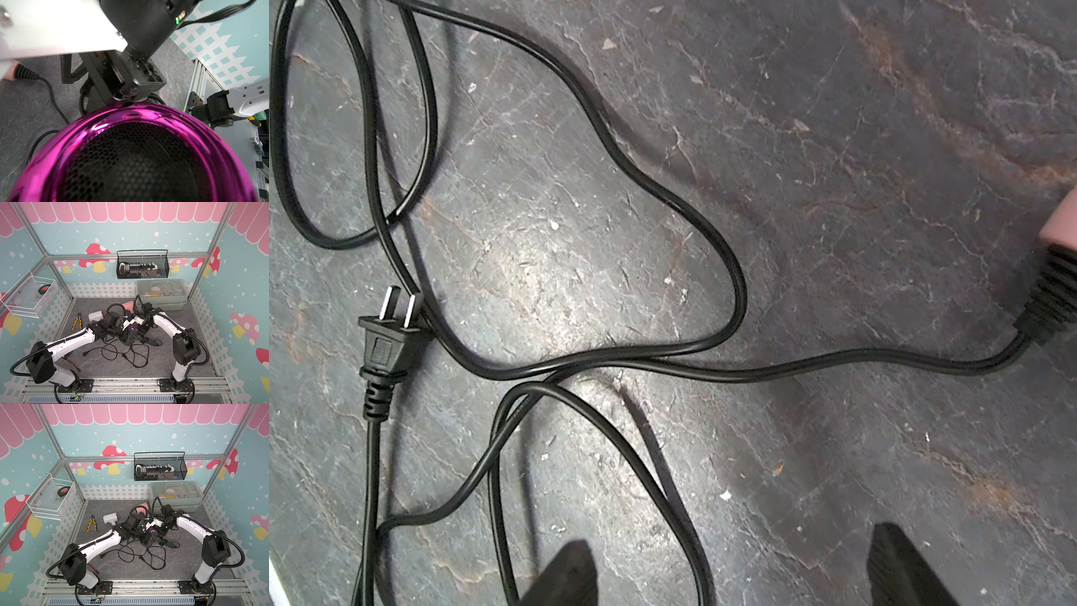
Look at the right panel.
When you look at this photo, can you tell me which of the two, the spot at pixel x=435, y=236 or the spot at pixel x=945, y=398, is positioned farther away from the camera that took it?

the spot at pixel x=435, y=236

The spot at pixel x=432, y=150 is further than the spot at pixel x=1013, y=418 by how much?

0.066 m

Can you tell how far the spot at pixel x=978, y=289 is from the camera?

0.169 m

Camera distance of the spot at pixel x=738, y=411?

0.198 m

